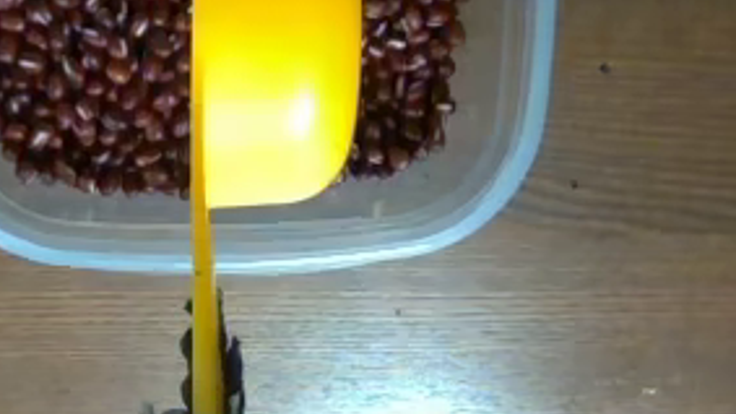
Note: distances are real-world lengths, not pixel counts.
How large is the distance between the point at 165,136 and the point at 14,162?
0.137 ft

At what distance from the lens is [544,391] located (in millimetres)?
343

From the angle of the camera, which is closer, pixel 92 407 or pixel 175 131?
pixel 175 131

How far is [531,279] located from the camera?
12.96 inches

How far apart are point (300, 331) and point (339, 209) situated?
0.074 metres

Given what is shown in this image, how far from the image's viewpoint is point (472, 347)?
1.080ft

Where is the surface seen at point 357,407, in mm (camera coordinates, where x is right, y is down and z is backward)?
(-5, 74, -322)

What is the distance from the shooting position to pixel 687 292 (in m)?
0.350

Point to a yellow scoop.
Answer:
(269,35)

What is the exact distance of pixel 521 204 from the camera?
1.050 feet

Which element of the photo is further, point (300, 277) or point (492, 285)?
point (492, 285)

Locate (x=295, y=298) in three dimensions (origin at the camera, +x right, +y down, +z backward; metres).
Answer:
(-0.027, 0.032, -0.304)

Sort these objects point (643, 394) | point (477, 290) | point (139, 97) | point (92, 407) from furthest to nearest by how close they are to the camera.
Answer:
point (643, 394), point (477, 290), point (92, 407), point (139, 97)

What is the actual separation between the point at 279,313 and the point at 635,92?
15.2cm

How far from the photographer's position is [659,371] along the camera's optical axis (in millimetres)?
356

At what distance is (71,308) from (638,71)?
0.717 ft

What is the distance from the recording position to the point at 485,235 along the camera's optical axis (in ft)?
1.046

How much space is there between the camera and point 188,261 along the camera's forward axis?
0.210 meters
